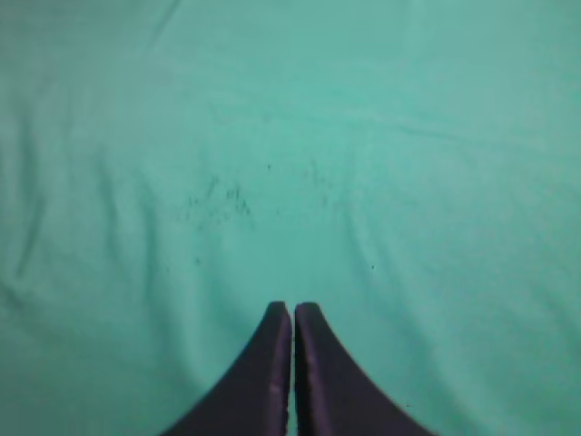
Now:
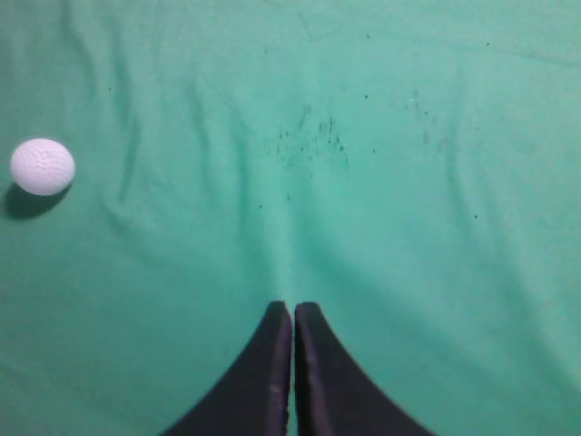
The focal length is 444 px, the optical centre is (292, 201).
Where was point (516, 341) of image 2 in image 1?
[416, 382]
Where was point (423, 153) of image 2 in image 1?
[322, 213]
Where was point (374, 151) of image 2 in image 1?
[278, 213]
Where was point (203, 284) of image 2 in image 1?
[105, 358]
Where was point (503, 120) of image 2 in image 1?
[388, 182]
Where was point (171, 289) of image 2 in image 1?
[69, 366]
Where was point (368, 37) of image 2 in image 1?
[269, 116]
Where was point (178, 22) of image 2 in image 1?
[90, 105]
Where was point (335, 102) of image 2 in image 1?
[241, 171]
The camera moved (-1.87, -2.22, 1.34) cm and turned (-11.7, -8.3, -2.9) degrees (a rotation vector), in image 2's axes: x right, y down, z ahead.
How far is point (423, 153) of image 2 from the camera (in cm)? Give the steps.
In image 1: (322, 213)
Lens distortion: small
With the camera's turn undone = (322, 213) rotated by (11.7, 8.3, 2.9) degrees = (391, 124)
Parallax in x = 391 - 423 = -32 px
Pixels from centre = 391 - 292 = 99 px
Depth = (focal length · move right - pixels from centre · move ahead) / parallax = (444 · (-1.87) - 99 · 1.34) / (-32) = (-830.28 - 132.66) / (-32) = -962.94 / (-32) = 30.1 cm
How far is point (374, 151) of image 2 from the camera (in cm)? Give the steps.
In image 1: (278, 213)
Lens distortion: small
With the camera's turn undone = (278, 213) rotated by (11.7, 8.3, 2.9) degrees = (345, 122)
Parallax in x = 345 - 374 = -29 px
Pixels from centre = 345 - 292 = 53 px
Depth = (focal length · move right - pixels from centre · move ahead) / parallax = (444 · (-1.87) - 53 · 1.34) / (-29) = (-830.28 - 71.02) / (-29) = -901.3 / (-29) = 31.1 cm
